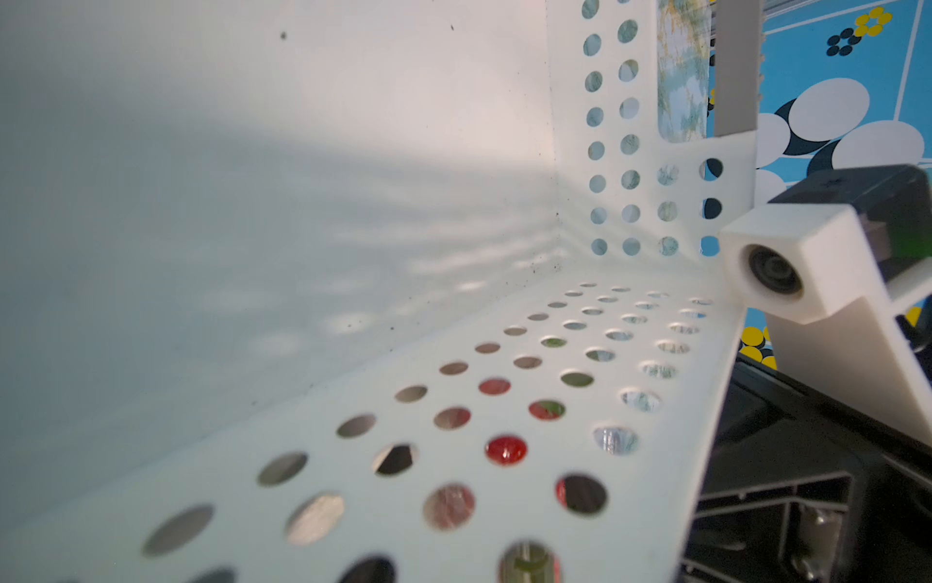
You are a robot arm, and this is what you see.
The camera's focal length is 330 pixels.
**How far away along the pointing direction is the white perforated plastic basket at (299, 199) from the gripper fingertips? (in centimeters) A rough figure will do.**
2cm

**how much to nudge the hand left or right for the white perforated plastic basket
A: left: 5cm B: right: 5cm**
A

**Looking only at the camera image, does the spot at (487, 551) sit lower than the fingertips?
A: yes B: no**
A

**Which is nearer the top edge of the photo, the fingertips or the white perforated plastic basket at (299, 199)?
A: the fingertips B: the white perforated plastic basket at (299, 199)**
B

